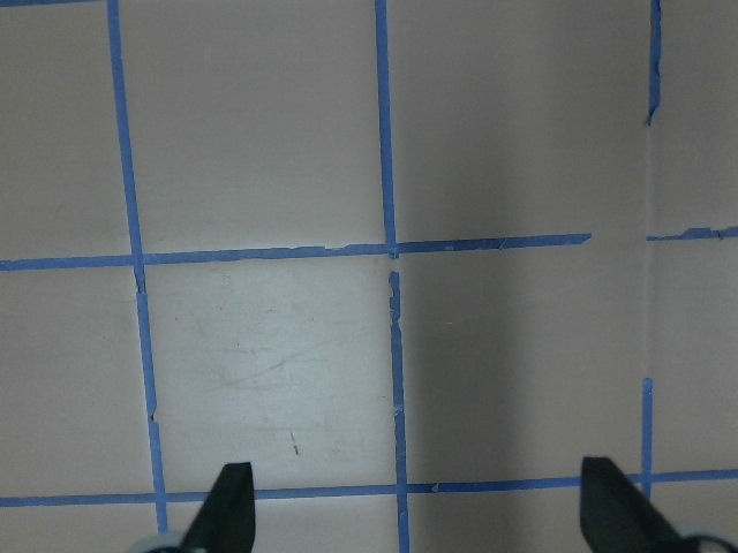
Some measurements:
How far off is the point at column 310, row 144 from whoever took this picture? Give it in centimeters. 48.8 cm
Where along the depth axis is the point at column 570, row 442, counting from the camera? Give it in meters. 0.522 m
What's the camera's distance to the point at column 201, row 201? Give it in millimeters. 495 mm
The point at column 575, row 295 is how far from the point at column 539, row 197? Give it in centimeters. 9.9 cm
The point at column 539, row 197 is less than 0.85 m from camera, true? yes
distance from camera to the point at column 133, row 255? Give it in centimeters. 50.2 cm
